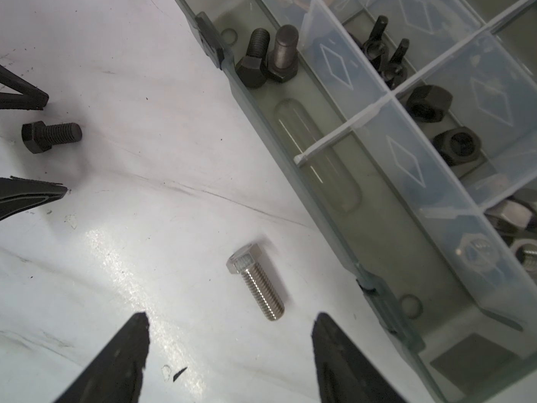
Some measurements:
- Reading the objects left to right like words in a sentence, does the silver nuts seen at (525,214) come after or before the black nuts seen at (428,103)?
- After
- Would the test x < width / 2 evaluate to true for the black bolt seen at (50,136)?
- Yes
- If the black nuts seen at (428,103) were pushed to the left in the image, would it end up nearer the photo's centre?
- Yes
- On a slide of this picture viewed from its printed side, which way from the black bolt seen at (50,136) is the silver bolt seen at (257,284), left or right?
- Right
